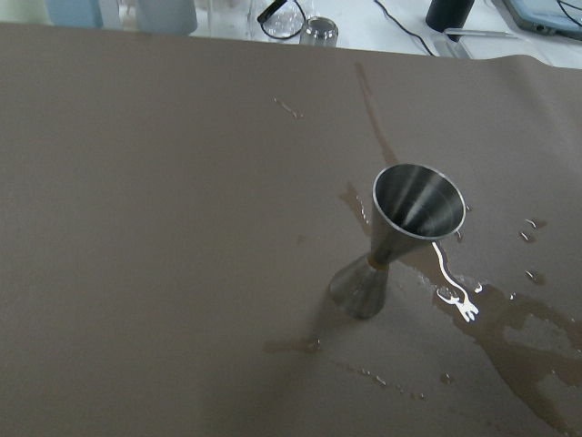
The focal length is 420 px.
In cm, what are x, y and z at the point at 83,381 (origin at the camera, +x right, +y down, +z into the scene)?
(-12.3, 9.5, 24.8)

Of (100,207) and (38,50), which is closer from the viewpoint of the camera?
(100,207)

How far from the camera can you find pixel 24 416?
0.234 metres

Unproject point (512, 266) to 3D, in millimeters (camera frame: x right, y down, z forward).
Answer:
(185, 38, 353)

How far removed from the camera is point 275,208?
0.338m

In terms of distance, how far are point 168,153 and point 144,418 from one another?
0.200m

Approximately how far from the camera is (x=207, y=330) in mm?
277

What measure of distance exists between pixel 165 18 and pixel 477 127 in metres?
0.345

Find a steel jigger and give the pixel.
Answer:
(399,232)

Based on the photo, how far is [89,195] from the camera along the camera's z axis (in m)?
0.313

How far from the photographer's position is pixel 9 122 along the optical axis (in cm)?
33.4

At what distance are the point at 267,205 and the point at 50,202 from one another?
159 mm

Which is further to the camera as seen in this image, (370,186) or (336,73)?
(336,73)

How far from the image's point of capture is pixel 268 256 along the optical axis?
1.032 feet

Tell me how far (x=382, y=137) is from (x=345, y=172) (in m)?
0.063

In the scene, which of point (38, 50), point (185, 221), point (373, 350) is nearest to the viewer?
point (373, 350)

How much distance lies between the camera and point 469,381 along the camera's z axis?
29.4 centimetres

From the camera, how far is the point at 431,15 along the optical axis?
708 millimetres
